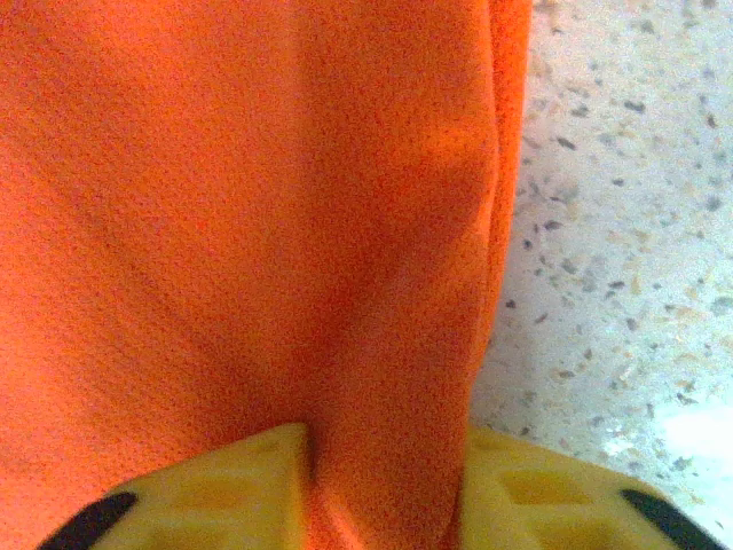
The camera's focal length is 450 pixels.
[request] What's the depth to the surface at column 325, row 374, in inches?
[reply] 3.3 inches or so.
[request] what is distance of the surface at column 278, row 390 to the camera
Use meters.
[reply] Its depth is about 0.089 meters.
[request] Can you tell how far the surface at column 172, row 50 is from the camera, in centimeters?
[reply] That's 8.3 centimeters.
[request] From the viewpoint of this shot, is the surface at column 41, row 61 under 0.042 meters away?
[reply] no
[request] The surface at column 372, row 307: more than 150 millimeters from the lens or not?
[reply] no
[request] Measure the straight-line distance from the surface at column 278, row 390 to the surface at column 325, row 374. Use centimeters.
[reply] About 1.2 centimeters apart.
